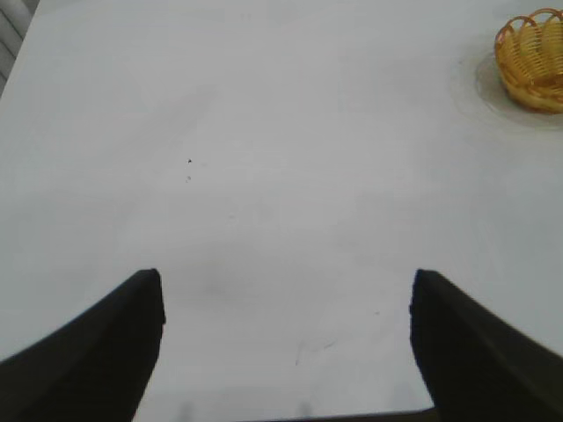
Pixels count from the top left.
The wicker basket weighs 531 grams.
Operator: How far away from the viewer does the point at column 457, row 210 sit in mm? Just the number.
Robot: 394
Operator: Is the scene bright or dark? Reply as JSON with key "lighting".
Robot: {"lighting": "bright"}
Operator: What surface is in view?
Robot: It is a plain, smooth white surface, mostly empty.
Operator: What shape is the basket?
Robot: Rounded, with a looped rim
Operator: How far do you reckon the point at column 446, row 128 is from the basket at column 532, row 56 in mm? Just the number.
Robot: 121
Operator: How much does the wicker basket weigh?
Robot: The wicker basket weighs 531 grams.
